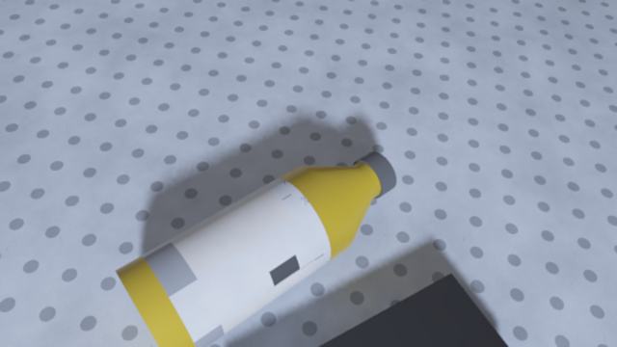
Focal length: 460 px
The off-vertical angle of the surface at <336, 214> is 50 degrees.
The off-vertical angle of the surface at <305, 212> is 71 degrees.
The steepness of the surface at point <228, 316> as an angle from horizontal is 71 degrees.
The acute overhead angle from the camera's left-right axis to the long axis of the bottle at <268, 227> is 38 degrees.
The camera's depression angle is 52 degrees.
